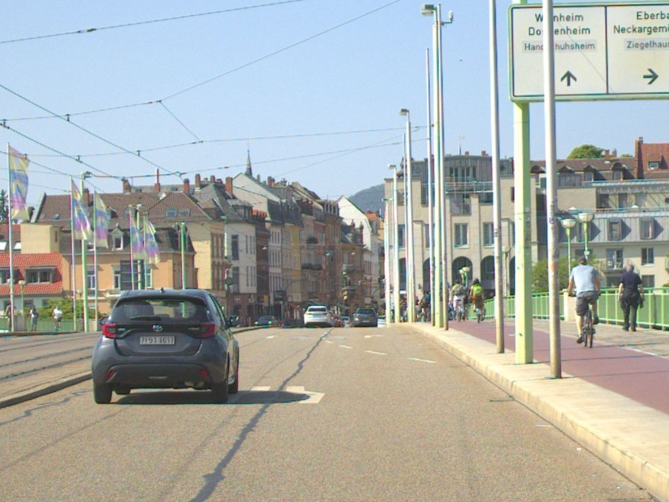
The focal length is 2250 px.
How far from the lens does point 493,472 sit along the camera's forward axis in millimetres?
17068

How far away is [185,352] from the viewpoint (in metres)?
28.2

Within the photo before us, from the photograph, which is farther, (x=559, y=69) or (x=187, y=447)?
(x=559, y=69)

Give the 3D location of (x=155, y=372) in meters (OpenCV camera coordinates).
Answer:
(-2.26, 1.53, 28.57)

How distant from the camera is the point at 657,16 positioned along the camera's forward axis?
119ft

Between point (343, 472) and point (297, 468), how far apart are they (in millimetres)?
562

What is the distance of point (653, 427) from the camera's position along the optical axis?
18.9 m

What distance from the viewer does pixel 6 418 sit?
2356 cm

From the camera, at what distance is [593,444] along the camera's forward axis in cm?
1989

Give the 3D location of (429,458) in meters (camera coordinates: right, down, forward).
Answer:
(0.78, 1.69, 18.48)

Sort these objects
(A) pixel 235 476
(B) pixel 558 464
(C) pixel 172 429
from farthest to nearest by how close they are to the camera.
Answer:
(C) pixel 172 429
(B) pixel 558 464
(A) pixel 235 476

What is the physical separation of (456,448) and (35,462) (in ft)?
12.3

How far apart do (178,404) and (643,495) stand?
11874mm

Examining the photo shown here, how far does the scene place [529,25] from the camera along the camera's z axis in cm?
3625

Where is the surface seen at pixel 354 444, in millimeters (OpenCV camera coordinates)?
(180, 1702, 19936)

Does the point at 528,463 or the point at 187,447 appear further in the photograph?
the point at 187,447

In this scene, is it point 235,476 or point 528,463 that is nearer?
point 235,476

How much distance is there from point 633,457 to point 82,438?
532 cm

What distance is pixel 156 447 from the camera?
1974 centimetres

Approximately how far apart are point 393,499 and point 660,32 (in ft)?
72.5

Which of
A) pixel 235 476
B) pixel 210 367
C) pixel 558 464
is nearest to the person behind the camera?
pixel 235 476

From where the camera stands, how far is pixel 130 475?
16855 millimetres

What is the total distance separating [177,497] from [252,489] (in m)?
0.77
